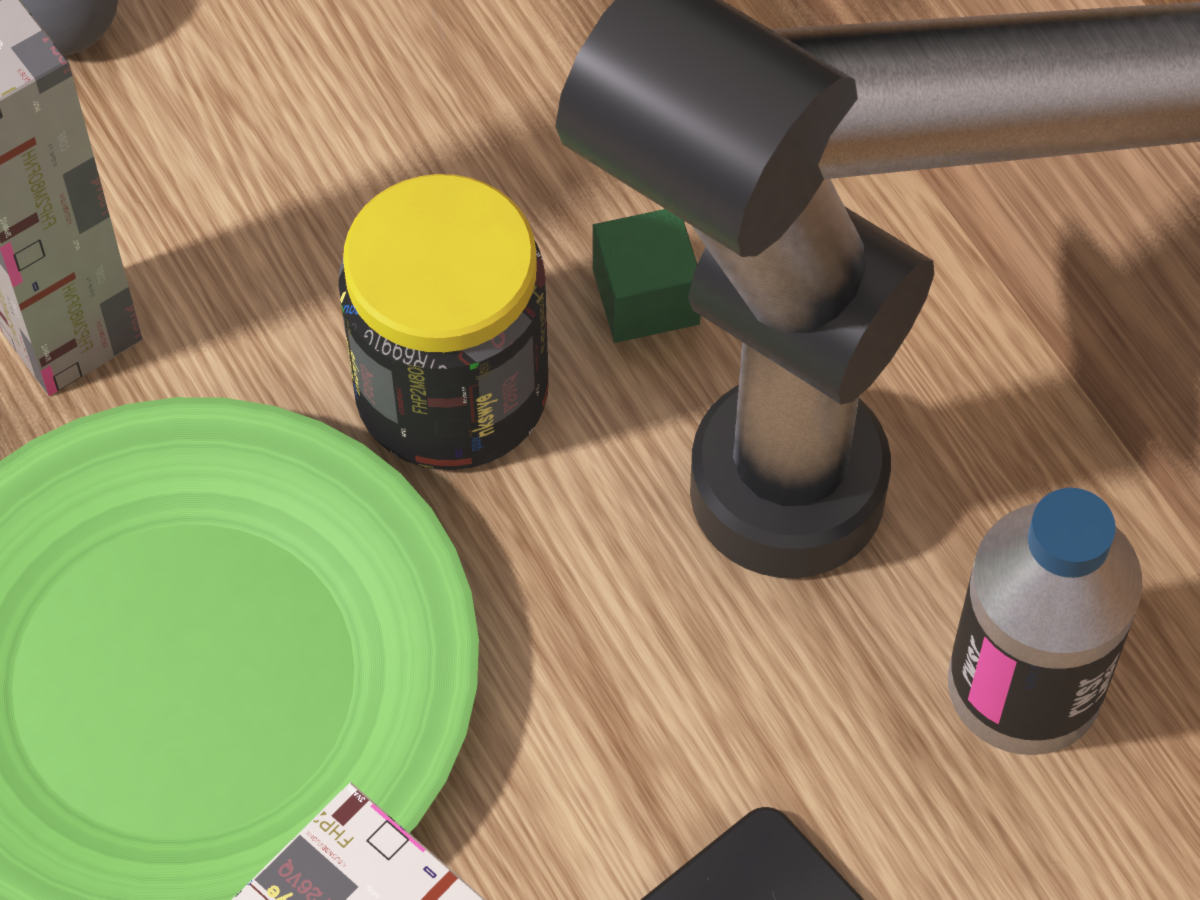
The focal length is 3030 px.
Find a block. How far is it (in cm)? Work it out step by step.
Position in the image: (644, 274)
Edges: (634, 216), (659, 332)
Apparent span = √((659 − 634)² + (332 − 216)²) = 119 px
Actual span ≈ 5.1 cm
Depth = focal length × actual span ÷ apparent span = 3030 × 5.1 ÷ 119 = 129.9 cm
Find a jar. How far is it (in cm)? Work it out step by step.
Position in the image: (445, 321)
Edges: (346, 336), (545, 307)
Apparent span = √((545 − 346)² + (336 − 307)²) = 201 px
Actual span ≈ 7.9 cm
Depth = focal length × actual span ÷ apparent span = 3030 × 7.9 ÷ 201 = 119.1 cm
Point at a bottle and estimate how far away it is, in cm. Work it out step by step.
Position in the image: (1044, 623)
Edges: (966, 594), (1123, 646)
Apparent span = √((1123 − 966)² + (646 − 594)²) = 165 px
Actual span ≈ 6.1 cm
Depth = focal length × actual span ÷ apparent span = 3030 × 6.1 ÷ 165 = 112.0 cm
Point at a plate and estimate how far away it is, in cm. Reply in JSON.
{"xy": [214, 647], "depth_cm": 121.7}
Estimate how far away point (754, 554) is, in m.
1.22
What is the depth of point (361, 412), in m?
1.26
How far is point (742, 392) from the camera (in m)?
1.17
